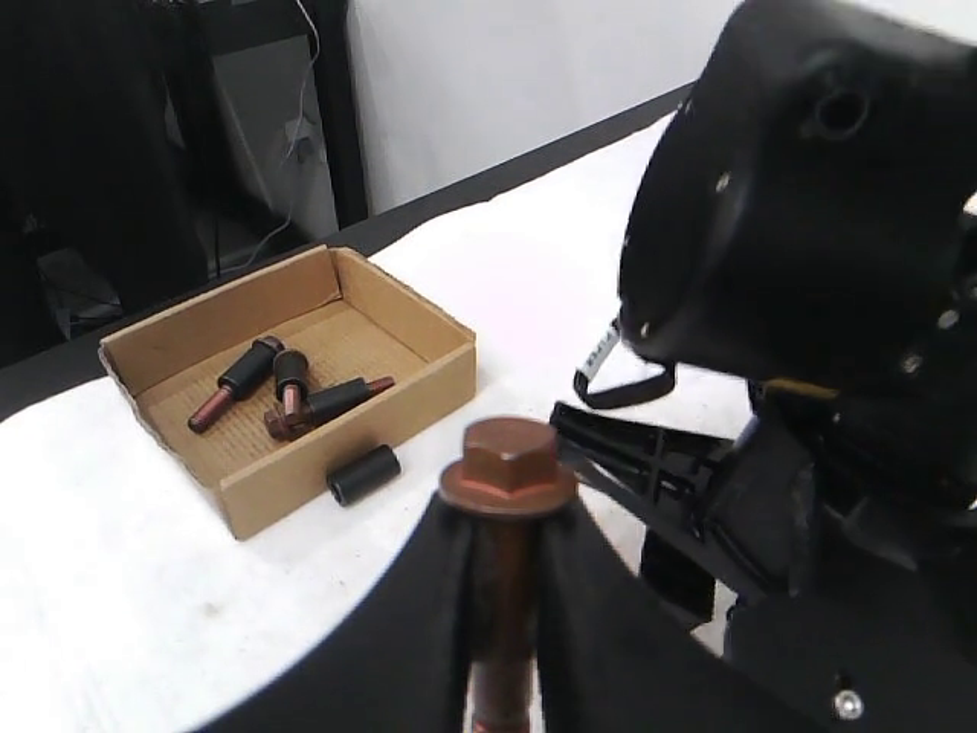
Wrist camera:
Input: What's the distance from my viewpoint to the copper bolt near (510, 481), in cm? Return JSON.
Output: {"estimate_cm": 10.1}
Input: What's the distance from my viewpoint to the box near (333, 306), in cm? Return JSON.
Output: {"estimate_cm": 51.6}
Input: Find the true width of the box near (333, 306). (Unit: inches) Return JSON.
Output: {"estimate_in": 6.5}
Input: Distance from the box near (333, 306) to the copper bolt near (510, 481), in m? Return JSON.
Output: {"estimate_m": 0.431}
